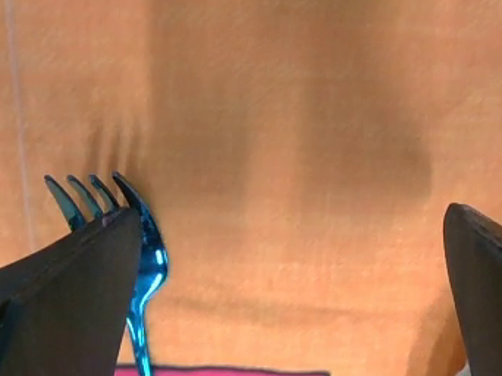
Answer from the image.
Question: How far must you still advance to be level with the orange Mickey Mouse placemat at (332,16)?
1. 0.057 meters
2. 0.029 meters
3. 0.015 meters
Answer: 2

Question: distance from fingertips to the fork?
1. 0.105 meters
2. 0.068 meters
3. 0.044 meters
4. 0.029 meters
Answer: 3

Question: For the orange Mickey Mouse placemat, what's the left/right correction for the gripper?
Answer: Right: 0.010 meters

